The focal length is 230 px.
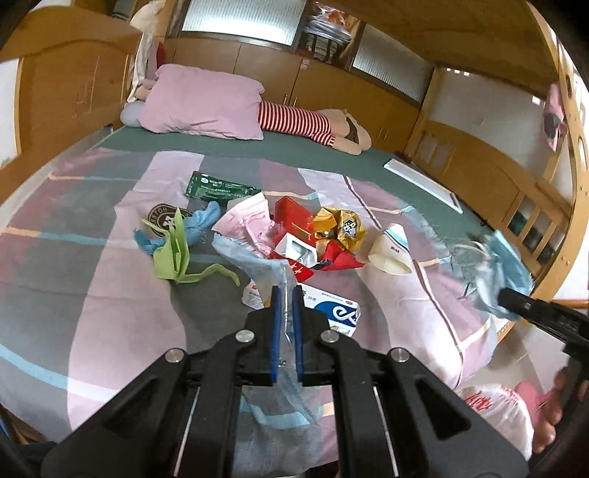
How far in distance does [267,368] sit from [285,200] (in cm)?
25.2

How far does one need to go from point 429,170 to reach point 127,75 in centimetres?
196.2

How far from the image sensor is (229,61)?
39.26 inches

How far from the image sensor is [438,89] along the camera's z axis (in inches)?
48.15

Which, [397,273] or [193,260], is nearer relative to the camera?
[193,260]

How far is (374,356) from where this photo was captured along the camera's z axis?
2.63 inches

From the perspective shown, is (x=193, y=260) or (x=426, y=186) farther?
(x=426, y=186)

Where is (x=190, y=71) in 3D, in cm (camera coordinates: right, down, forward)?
(-41.7, -73.0, 73.5)

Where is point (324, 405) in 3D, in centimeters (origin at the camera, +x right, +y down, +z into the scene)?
(3.7, 16.3, 17.1)

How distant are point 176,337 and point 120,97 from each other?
39.30 inches

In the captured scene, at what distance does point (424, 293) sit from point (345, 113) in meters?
1.091

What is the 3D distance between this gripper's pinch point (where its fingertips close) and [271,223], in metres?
0.151

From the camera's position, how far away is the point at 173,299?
22.4cm

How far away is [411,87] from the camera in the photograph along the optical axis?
1.309 meters

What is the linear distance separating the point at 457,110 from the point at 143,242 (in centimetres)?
194.4

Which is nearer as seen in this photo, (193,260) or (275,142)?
(193,260)

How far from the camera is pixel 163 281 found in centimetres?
23.6

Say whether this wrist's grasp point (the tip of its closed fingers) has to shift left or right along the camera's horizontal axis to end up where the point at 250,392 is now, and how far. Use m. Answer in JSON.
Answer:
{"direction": "left", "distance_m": 0.032}

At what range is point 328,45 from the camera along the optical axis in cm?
114.1

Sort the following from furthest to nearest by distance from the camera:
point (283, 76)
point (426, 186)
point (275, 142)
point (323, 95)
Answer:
point (323, 95) → point (283, 76) → point (426, 186) → point (275, 142)

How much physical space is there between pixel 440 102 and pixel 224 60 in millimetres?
1616

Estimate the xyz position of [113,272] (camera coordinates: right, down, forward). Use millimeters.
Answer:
(-212, 44, 219)

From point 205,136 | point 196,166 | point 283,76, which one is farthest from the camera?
point 283,76

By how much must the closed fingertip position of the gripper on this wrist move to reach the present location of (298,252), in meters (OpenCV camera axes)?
(0.016, -0.015, 0.144)

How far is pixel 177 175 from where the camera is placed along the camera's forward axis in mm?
443

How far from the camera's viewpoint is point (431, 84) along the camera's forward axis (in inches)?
47.87

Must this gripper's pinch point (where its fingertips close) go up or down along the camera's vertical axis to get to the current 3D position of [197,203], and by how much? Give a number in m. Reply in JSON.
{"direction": "up", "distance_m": 0.095}
